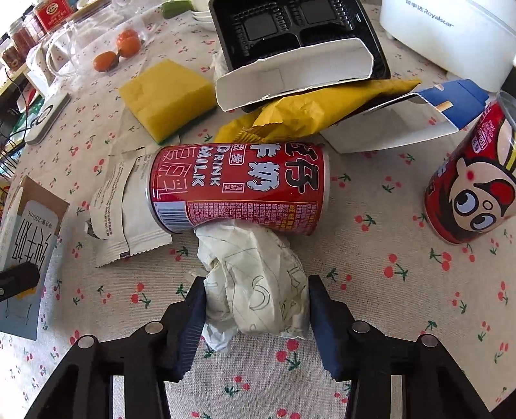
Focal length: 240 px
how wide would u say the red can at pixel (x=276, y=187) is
33 millimeters
